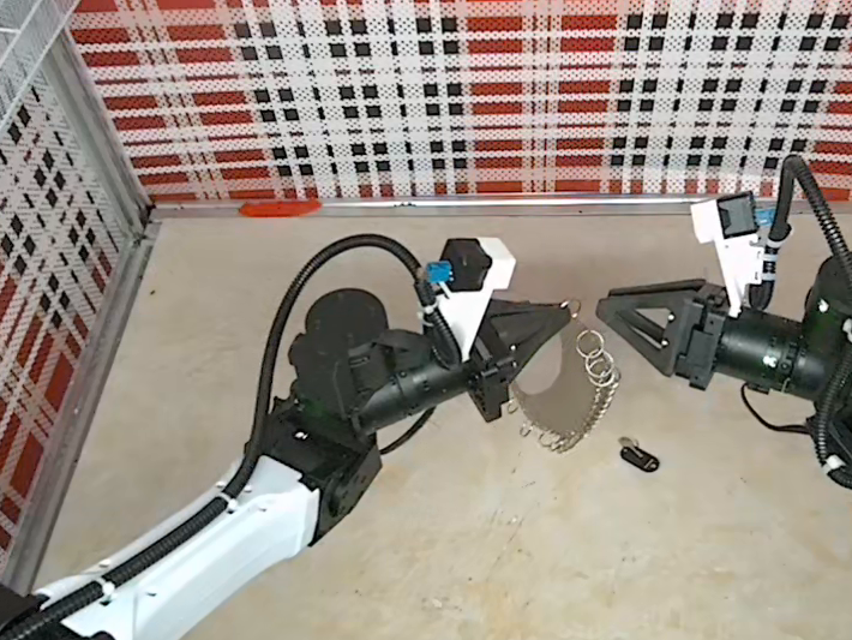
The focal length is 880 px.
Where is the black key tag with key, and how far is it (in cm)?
(633, 452), 99.0 cm
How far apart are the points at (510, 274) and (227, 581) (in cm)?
28.1
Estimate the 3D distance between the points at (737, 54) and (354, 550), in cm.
75.7
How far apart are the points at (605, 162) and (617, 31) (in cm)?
22.8
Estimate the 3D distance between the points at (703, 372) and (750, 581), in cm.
35.1
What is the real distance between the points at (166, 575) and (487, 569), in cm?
46.5
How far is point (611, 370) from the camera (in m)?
0.747
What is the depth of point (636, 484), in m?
0.975
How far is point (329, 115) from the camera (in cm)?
119.2
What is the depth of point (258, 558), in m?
0.564
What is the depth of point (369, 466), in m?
0.640
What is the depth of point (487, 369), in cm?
66.0
